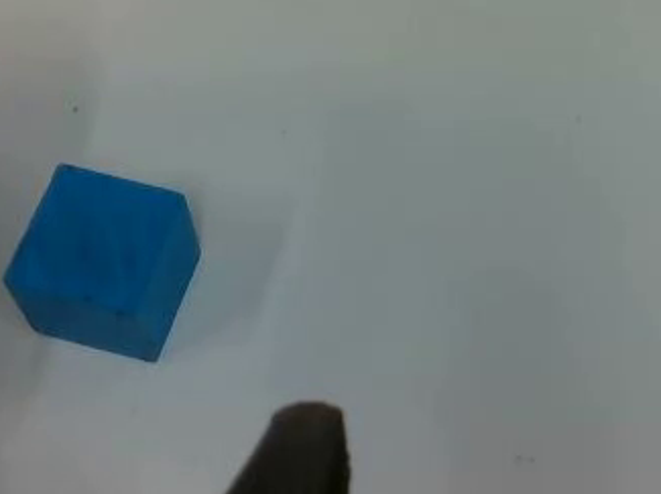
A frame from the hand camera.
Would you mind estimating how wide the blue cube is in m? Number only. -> 0.064
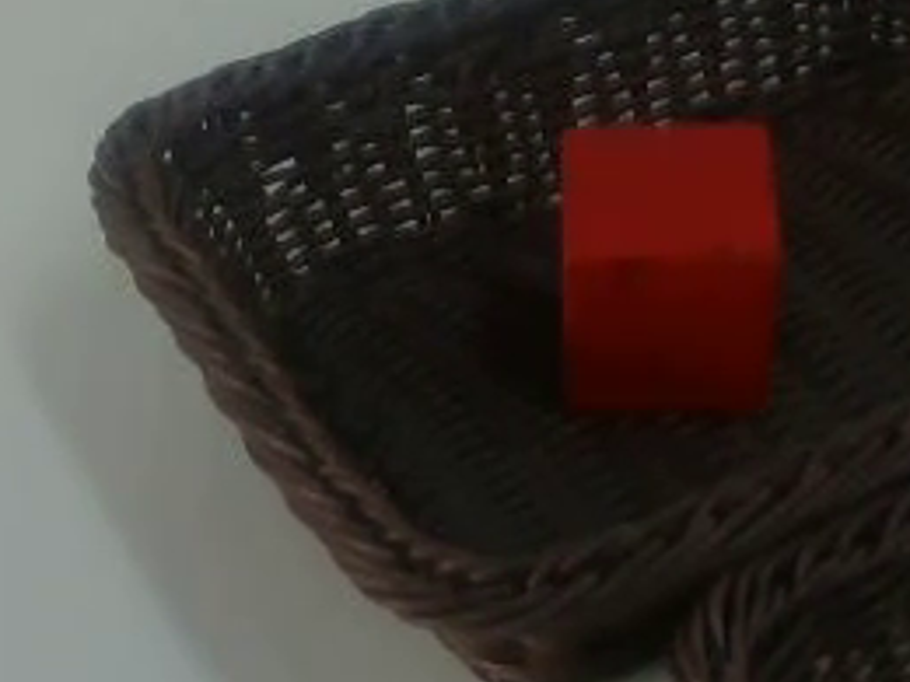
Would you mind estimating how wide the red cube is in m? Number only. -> 0.049
